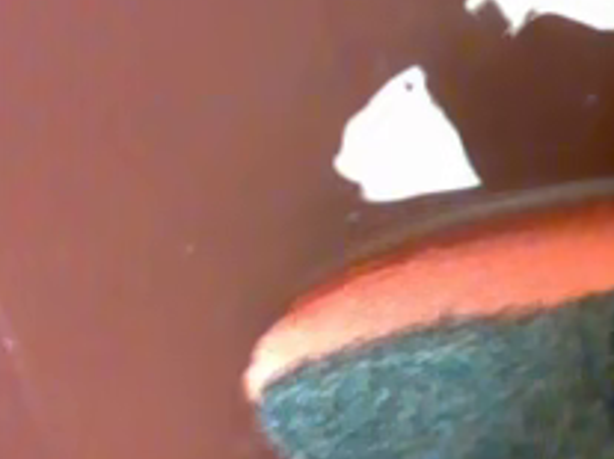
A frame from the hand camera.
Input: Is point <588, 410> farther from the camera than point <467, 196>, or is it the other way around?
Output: point <467, 196>
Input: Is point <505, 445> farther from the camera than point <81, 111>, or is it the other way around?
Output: point <81, 111>
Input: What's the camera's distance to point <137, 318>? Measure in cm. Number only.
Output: 10.9
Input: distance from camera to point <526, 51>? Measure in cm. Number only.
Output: 9.4
